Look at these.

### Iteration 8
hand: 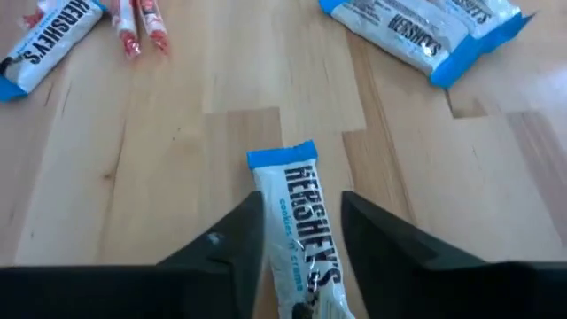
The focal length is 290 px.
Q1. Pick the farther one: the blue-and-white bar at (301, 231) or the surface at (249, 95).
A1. the surface at (249, 95)


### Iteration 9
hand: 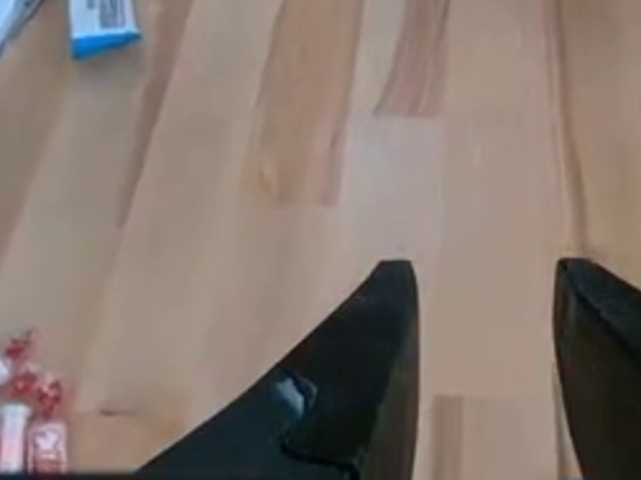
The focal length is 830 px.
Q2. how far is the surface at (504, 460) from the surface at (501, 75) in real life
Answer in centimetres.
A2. 17.7 cm

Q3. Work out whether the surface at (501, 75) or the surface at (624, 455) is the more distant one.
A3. the surface at (501, 75)


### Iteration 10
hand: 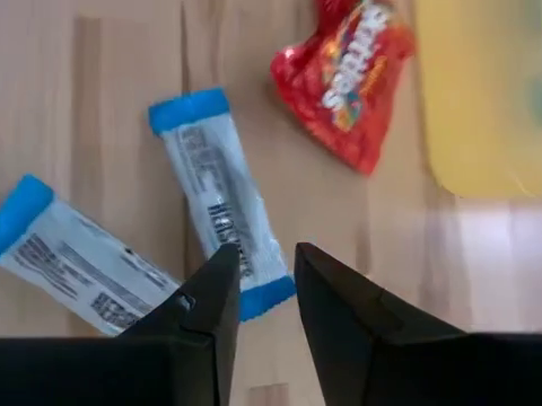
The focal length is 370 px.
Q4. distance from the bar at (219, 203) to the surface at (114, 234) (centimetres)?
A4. 4.3 cm

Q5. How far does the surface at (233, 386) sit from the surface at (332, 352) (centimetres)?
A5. 8.7 cm


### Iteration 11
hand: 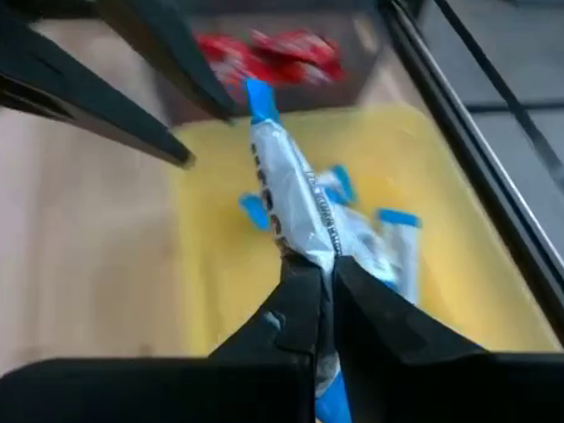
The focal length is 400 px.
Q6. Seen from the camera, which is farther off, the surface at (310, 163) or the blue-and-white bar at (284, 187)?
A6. the surface at (310, 163)

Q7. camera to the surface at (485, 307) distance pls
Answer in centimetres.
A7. 26.1 cm


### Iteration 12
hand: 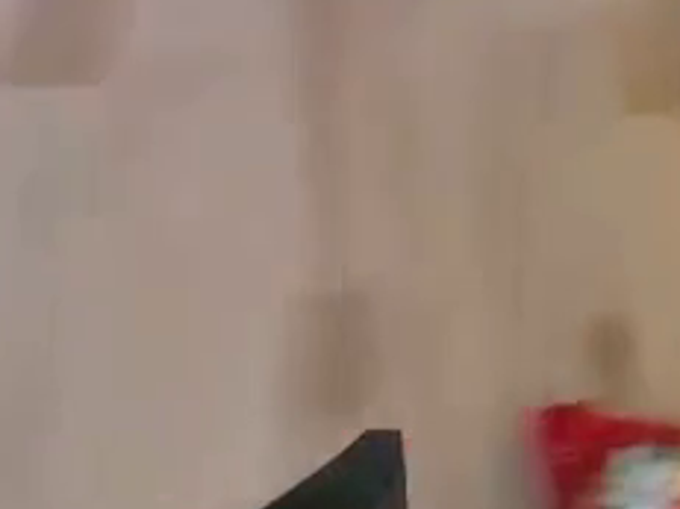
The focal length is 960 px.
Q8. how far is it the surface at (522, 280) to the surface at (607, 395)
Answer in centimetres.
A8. 3.6 cm


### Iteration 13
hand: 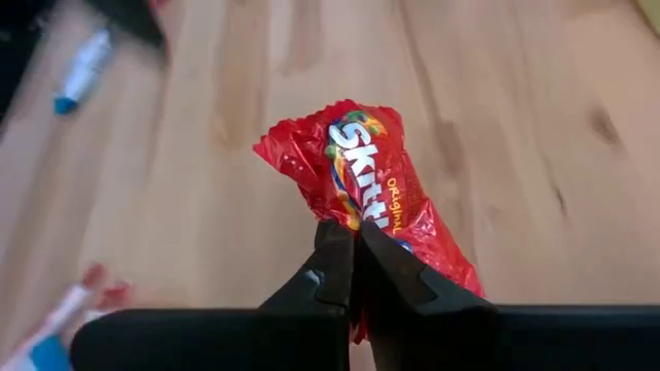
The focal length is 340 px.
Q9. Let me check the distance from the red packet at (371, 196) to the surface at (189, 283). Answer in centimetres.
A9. 12.9 cm

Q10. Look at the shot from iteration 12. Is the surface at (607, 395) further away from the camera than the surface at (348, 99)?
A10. no

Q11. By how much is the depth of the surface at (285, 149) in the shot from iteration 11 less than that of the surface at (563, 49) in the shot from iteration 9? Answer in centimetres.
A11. 26.3 cm

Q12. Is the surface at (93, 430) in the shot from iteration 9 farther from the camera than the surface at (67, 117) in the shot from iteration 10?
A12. yes

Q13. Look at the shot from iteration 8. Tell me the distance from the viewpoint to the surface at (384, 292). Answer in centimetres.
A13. 7.3 cm

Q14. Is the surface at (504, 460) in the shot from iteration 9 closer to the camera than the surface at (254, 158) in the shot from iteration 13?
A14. no

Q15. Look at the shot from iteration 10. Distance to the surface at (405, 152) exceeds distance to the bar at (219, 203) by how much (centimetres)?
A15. 4.9 cm

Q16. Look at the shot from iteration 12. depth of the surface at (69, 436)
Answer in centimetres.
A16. 24.1 cm

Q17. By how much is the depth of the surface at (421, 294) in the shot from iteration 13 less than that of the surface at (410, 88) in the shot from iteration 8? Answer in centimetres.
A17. 9.1 cm

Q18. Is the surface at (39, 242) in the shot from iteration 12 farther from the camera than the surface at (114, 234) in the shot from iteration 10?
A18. yes

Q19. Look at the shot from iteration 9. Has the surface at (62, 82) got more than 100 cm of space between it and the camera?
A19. no

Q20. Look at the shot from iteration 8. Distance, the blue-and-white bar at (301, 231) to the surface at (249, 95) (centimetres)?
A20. 8.1 cm

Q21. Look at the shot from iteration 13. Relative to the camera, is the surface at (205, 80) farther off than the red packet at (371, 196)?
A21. yes

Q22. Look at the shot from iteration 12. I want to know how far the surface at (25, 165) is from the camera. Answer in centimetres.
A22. 27.1 cm

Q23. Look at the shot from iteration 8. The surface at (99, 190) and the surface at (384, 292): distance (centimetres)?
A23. 14.1 cm

